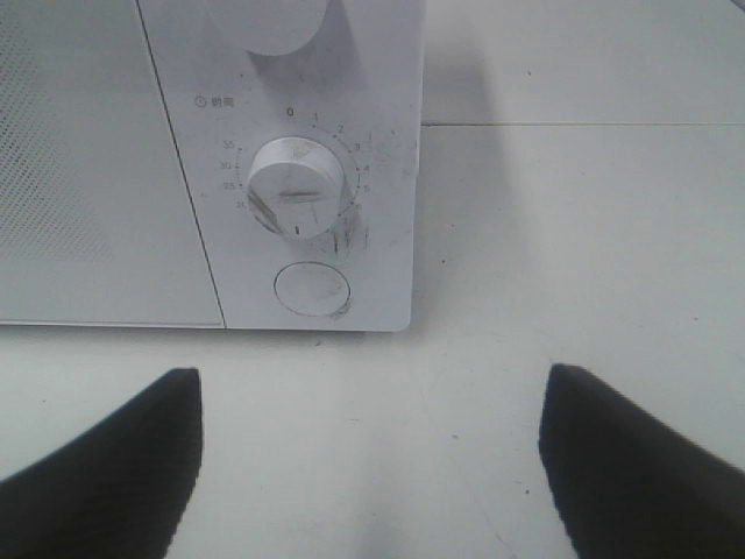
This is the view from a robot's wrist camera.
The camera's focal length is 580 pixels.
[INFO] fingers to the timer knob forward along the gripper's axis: 0.11 m
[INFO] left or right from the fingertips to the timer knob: left
